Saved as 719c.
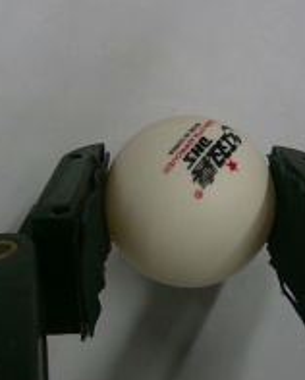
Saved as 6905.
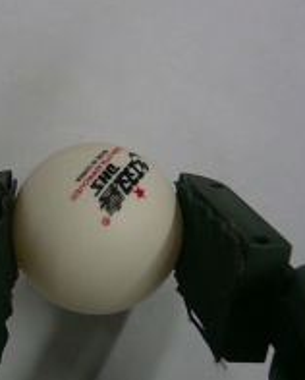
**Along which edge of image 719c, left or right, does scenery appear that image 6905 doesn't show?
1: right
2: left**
2

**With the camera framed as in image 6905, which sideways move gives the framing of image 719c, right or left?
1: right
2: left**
2

